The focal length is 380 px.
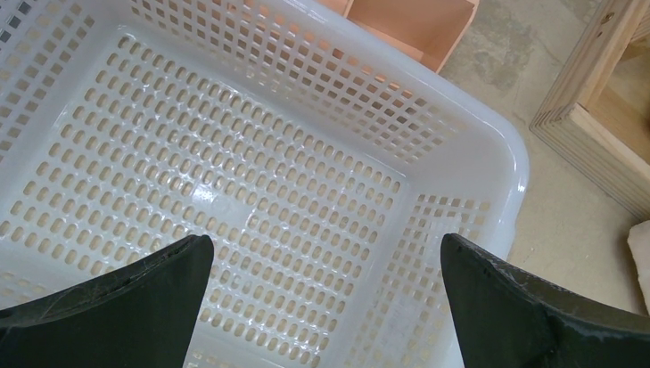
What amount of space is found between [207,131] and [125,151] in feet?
0.204

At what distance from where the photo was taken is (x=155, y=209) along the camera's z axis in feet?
0.986

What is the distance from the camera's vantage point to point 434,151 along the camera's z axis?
0.925 ft

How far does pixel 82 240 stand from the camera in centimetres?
29.4

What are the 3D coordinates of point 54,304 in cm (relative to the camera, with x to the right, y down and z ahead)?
(-5.6, 2.5, 8.2)

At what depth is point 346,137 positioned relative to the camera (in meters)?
0.318

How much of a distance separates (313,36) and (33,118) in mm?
211

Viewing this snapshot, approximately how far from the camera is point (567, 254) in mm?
361

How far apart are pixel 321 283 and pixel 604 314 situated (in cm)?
26.1

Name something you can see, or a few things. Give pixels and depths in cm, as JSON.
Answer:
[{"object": "white basket", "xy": [496, 139], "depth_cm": 24.0}]

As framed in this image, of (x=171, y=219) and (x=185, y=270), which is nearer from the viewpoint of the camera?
(x=185, y=270)

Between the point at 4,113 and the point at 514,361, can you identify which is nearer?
the point at 514,361

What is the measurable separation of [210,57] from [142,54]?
56mm

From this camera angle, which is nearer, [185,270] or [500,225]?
[185,270]

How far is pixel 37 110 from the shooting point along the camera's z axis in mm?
279

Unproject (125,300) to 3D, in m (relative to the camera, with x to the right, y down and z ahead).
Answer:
(-0.047, 0.027, 0.092)

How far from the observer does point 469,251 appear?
0.384 ft

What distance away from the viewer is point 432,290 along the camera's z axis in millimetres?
258
